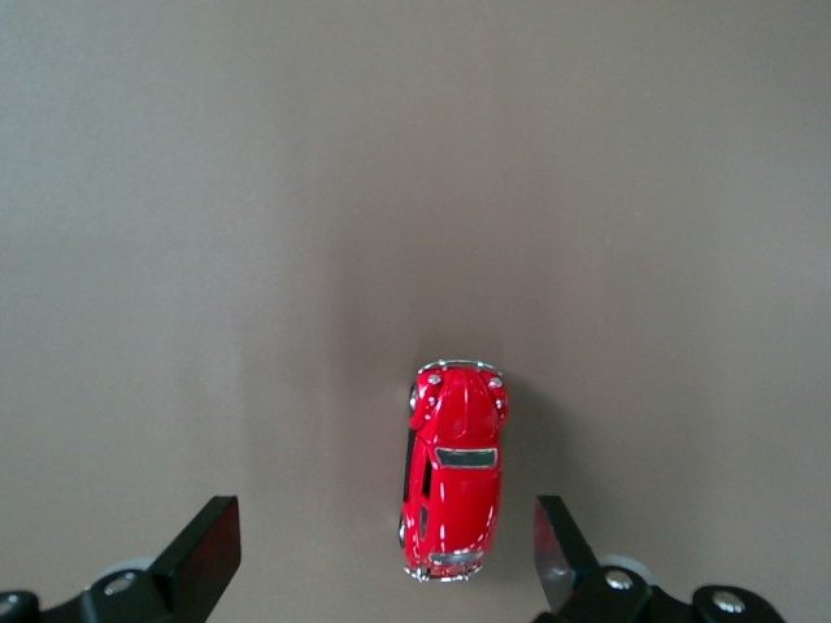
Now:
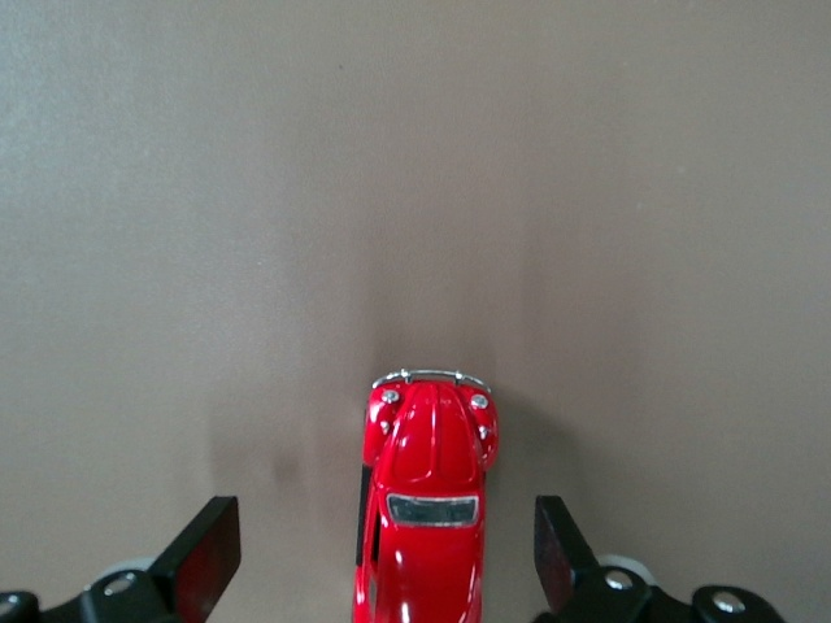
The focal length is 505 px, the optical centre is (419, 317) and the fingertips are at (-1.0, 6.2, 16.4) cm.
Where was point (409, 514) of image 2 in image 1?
[450, 460]
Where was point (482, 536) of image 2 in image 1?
[500, 477]
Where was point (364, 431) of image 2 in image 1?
[411, 404]
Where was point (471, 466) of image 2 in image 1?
[492, 427]
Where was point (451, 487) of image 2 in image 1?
[478, 442]
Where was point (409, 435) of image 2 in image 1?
[449, 406]
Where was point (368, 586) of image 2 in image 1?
[418, 512]
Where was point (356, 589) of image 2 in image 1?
[404, 518]
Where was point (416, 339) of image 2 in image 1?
[446, 337]
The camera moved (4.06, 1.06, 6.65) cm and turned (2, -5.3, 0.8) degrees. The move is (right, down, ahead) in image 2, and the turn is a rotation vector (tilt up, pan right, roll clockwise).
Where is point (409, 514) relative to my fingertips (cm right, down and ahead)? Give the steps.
In image 1: (450, 460)
Lens distortion: small
Without the rotation = (450, 460) rotated by (-2, 5.3, -0.8) degrees = (500, 480)
Shift in x = 500 - 409 = 91 px
Pixels from centre = 500 - 419 = 81 px
Depth = (focal length * move right - pixels from centre * move ahead) / shift = (505 * 4.06 - 81 * 6.65) / 91 = (2050.3 - 538.65) / 91 = 1511.65 / 91 = 16.6 cm
Right of the camera = (x - centre x) * depth / focal length = (409 - 419) * 16.6 / 505 = -0.3 cm
Down from the camera = (y - centre y) * depth / focal length = (514 - 317) * 16.6 / 505 = 6.5 cm
From the fingertips = (right, down, depth) - fingertips = (-0.3, 6.5, 16.6) - (-1.0, 6.2, 16.4) = (0.7, 0.3, 0.2) cm
Between the fingers? yes
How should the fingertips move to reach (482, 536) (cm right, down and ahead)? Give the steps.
In image 1: (500, 477)
Lens distortion: small
Without the rotation = (500, 477) rotated by (-2, 5.3, -0.8) degrees = (553, 499)
Shift in x = 553 - 482 = 71 px
Pixels from centre = 553 - 419 = 134 px
Depth = (focal length * move right - pixels from centre * move ahead) / shift = (505 * 4.06 - 134 * 6.65) / 71 = (2050.3 - 891.1) / 71 = 1159.2 / 71 = 16.3 cm
Right of the camera = (x - centre x) * depth / focal length = (482 - 419) * 16.3 / 505 = 2.0 cm
Down from the camera = (y - centre y) * depth / focal length = (536 - 317) * 16.3 / 505 = 7.1 cm
From the fingertips = (right, down, depth) - fingertips = (2.0, 7.1, 16.3) - (-1.0, 6.2, 16.4) = (3.0, 0.9, -0.1) cm
Between the fingers? maybe
